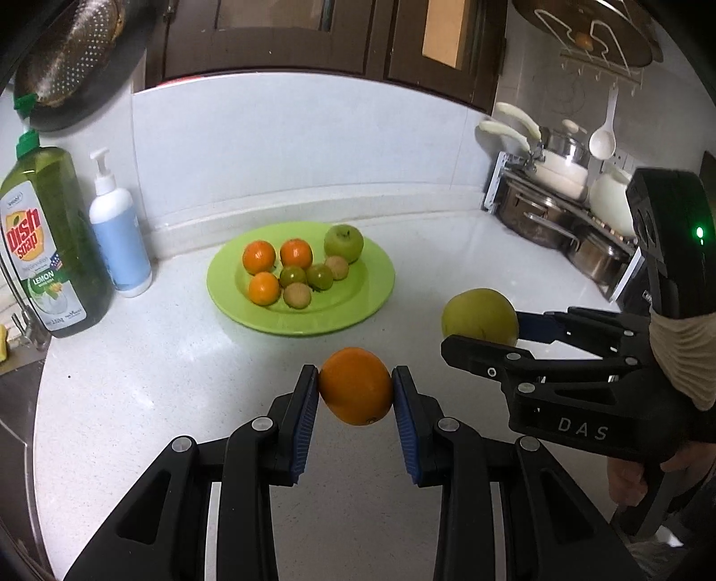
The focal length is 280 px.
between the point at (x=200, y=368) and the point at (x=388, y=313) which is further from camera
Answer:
the point at (x=388, y=313)
